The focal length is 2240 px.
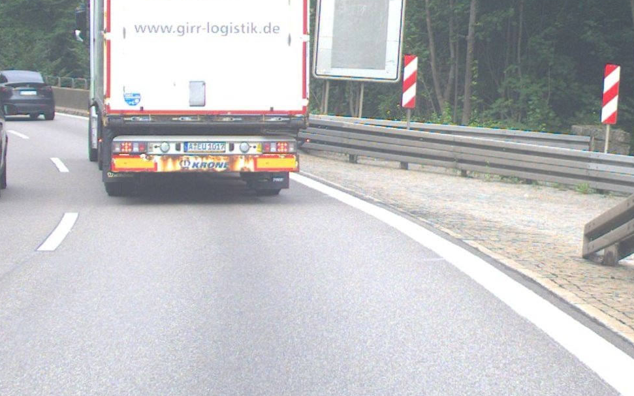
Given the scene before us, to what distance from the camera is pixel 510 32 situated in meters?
58.9

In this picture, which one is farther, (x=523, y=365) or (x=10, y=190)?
(x=10, y=190)

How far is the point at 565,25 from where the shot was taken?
5609 cm

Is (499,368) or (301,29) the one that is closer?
(499,368)

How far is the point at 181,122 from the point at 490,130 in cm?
2115

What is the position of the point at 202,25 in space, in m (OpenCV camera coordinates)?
(-1.38, -2.07, 26.97)

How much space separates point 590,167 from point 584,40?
27.6 metres

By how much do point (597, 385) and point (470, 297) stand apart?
180 inches

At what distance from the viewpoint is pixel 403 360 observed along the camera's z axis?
12444 mm

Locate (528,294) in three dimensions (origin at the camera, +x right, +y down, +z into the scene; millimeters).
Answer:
(1532, 694, 16205)

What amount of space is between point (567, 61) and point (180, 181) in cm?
3497

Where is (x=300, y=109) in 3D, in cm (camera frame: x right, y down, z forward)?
(-20, -107, 2718)

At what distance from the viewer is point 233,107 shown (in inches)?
1063

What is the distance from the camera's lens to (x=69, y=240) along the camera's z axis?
21.5m

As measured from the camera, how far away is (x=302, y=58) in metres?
27.1

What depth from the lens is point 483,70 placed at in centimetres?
5775

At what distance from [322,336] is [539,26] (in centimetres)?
5319

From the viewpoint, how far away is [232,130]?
101ft

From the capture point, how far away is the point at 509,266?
18586 mm

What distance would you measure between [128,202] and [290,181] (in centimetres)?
258
